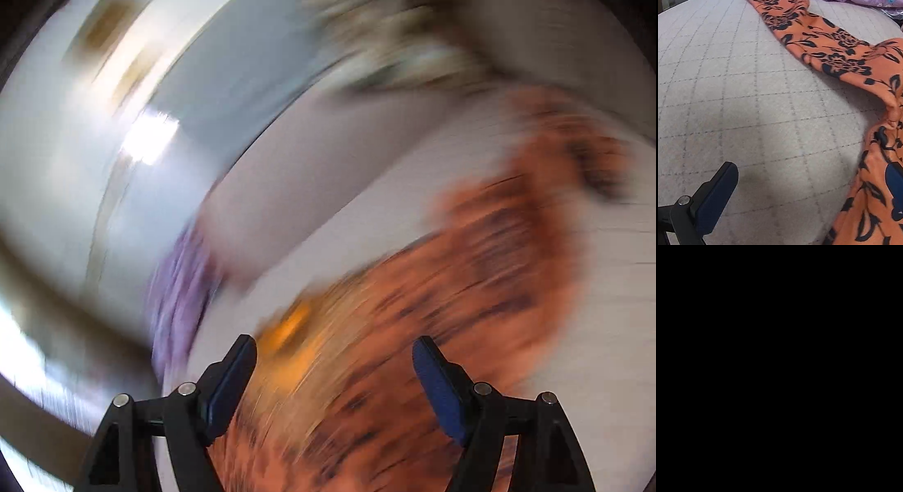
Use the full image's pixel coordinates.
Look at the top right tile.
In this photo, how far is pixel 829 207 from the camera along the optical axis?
12.2 cm

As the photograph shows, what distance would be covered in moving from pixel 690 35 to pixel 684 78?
10.1 centimetres

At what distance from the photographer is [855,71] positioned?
175mm

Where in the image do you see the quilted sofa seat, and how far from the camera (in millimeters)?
[705,94], 172 millimeters

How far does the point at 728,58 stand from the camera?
0.203 metres

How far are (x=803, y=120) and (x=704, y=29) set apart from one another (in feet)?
0.744

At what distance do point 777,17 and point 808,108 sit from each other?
199 mm

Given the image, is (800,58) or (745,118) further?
(800,58)

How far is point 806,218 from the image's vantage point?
0.381ft

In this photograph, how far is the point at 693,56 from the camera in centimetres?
20.2

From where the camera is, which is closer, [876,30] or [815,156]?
[815,156]

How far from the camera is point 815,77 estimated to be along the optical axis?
0.201 m

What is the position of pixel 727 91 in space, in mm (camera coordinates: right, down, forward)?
(-58, -32, 177)

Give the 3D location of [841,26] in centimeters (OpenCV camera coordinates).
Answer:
(12.1, -20.1, 30.1)

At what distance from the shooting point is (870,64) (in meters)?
0.179

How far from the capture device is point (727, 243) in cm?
9.9

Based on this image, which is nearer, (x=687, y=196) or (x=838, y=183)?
(x=687, y=196)

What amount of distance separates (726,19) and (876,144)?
0.989 ft
